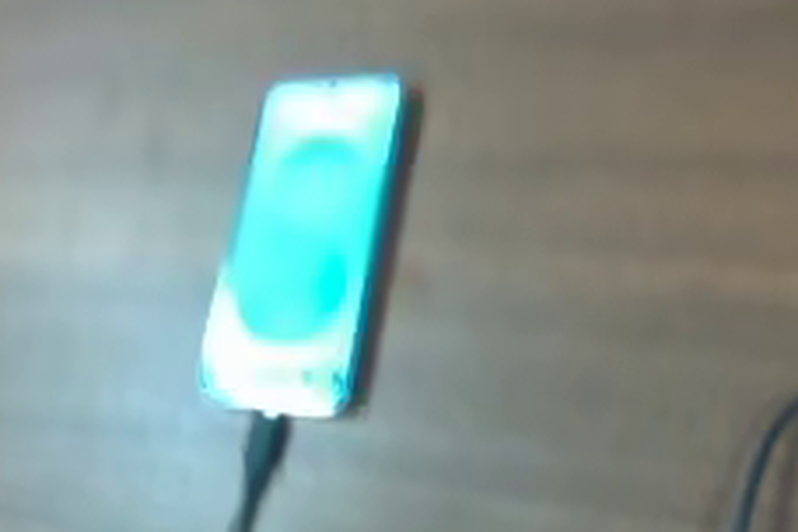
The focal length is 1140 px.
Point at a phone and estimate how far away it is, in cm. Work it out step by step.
Position in the image: (299, 278)
Edges: (270, 411), (344, 79)
Apparent size = sqrt((344 - 270)^2 + (411 - 79)^2) = 340 px
Actual size ≈ 14.8 cm
Distance = focal length * actual size / apparent size = 1140 * 14.8 / 340 = 49.6 cm
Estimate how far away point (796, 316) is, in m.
0.387
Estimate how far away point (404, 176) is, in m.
0.474
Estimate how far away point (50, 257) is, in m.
0.547
